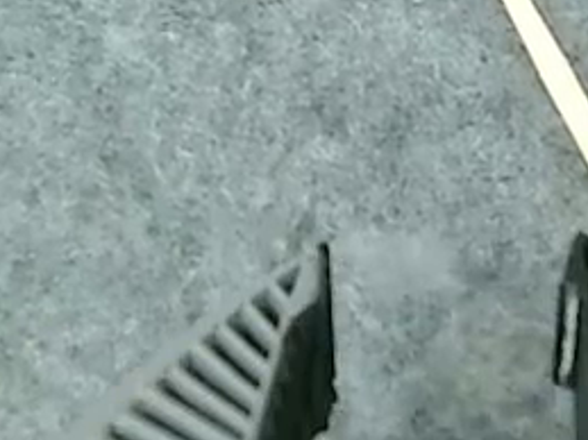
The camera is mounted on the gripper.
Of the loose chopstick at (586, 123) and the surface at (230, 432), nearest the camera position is the surface at (230, 432).
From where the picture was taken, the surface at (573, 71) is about 6.8 inches away.
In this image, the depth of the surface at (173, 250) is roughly 6.6 inches.
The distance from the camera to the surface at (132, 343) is 6.5 inches.
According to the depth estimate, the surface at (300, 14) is 7.0 inches from the camera.
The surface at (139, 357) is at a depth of 6.4 inches.
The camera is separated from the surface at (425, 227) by 6.5 inches.
